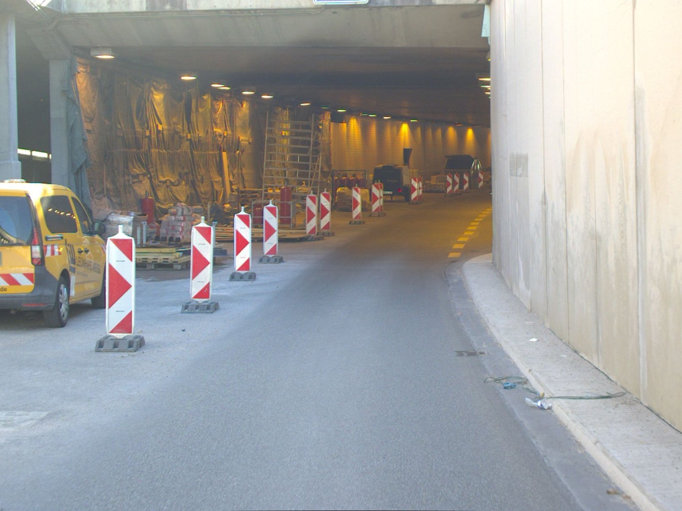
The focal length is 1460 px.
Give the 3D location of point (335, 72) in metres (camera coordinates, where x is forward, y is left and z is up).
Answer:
(40.56, 0.16, 5.06)

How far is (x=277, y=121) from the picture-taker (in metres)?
56.1

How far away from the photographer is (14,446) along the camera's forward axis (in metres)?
9.51

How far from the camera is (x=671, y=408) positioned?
9946mm

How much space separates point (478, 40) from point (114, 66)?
866cm

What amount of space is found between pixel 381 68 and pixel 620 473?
102 feet

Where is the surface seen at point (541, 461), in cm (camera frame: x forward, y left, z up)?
(914, -125, -128)

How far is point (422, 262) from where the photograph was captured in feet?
99.5

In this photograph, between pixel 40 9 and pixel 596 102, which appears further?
pixel 40 9

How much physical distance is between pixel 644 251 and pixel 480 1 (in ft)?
59.3

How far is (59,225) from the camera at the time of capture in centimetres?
1751

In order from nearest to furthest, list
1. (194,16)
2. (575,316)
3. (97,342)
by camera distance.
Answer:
(575,316)
(97,342)
(194,16)

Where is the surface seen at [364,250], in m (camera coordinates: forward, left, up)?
(33.77, -0.54, 0.12)

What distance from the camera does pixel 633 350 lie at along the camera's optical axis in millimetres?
11396

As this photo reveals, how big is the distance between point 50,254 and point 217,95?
2879cm

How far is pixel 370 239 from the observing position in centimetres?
3804

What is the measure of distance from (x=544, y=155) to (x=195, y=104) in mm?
26101

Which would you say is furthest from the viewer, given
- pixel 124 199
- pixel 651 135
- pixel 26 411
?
pixel 124 199

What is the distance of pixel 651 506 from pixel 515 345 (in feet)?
26.8

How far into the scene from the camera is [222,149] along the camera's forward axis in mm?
46370

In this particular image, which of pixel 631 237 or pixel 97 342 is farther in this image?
pixel 97 342

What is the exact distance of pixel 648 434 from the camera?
9479 mm

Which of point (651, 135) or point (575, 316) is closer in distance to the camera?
point (651, 135)
